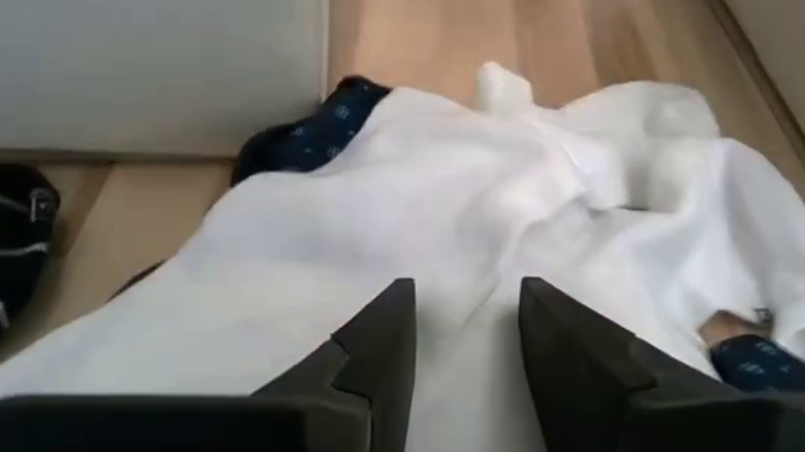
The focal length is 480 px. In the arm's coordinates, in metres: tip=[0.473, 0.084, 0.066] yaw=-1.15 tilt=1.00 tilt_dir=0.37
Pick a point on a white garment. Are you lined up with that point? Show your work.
White garment: at (429, 266)
Spot straight below the gripper: (458, 309)
Offset right in the image ≈ -0.007 m
Offset up in the image ≈ 0.013 m
Image right, in the arm's axes = (cos(yaw), sin(yaw)) = (cos(-1.15), sin(-1.15)) = (0.408, -0.913)
Image up, in the arm's axes = (-sin(yaw), cos(yaw)) = (0.913, 0.408)
Move = offset right × image right + offset up × image up = -0.007 × (0.408, -0.913) + 0.013 × (0.913, 0.408) = (0.009, 0.012) m
Goal = tip + move = (0.473, 0.084) + (0.009, 0.012) = (0.482, 0.096) m
Distance to move = √(0.009² + 0.012²) = 0.015 m
Lined up (within 0.02 m)? 0.015 < 0.02, so yes
